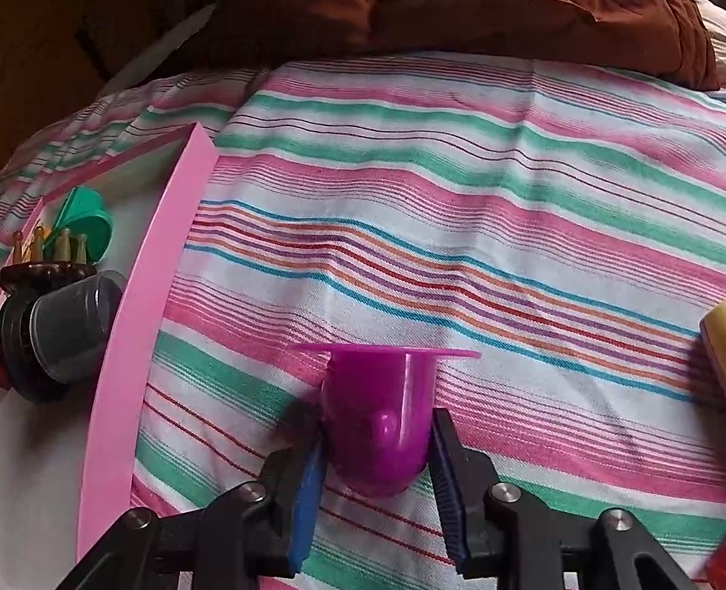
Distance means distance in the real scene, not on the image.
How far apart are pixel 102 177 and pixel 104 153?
4.24 inches

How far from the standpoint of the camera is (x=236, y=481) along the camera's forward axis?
0.119m

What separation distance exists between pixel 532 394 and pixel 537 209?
0.085 meters

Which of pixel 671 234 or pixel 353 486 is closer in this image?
pixel 353 486

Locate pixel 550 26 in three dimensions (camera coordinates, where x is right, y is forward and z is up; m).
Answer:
(0.131, 0.203, 0.196)

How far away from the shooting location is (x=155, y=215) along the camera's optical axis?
0.522ft

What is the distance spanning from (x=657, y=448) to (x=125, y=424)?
0.658 ft

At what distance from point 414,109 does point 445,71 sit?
5.5 cm

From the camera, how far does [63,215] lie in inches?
7.25

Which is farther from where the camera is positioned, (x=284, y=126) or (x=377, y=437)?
(x=284, y=126)

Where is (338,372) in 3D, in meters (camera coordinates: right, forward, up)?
(-0.006, 0.100, -0.020)

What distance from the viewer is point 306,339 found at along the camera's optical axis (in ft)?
0.465

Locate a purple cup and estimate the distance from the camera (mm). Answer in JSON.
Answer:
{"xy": [378, 412], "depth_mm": 92}

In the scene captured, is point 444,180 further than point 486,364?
Yes

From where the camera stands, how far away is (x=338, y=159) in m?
0.199

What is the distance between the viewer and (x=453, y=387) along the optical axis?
0.416 ft

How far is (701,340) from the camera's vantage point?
11.3 cm

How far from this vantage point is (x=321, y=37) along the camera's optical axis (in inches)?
9.85
